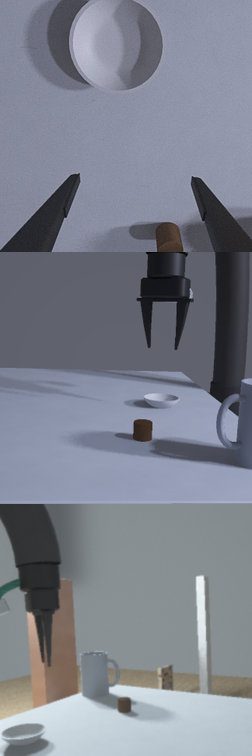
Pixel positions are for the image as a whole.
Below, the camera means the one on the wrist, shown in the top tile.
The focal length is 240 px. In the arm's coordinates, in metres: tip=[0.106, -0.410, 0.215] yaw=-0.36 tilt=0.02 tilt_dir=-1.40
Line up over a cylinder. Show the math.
Cylinder: at (168, 238)
Spot straight below the gripper: (136, 97)
Error right in the image ≈ 0.039 m
Error up in the image ≈ -0.153 m
Image right, in the arm's axes = (cos(yaw), sin(yaw)) = (cos(-0.36), sin(-0.36)) = (0.936, -0.352)
Image up, in the arm's axes = (-sin(yaw), cos(yaw)) = (0.352, 0.936)
Move = error right × image right + error up × image up = 0.039 × (0.936, -0.352) + (-0.153) × (0.352, 0.936) = (-0.017, -0.157) m
Goal = tip + move = (0.106, -0.410) + (-0.017, -0.157) = (0.089, -0.567) m
Distance to move = √((-0.017)² + (-0.157)²) = 0.158 m
Lined up before the move (within 0.02 m)? 0.158 ≥ 0.02, so no
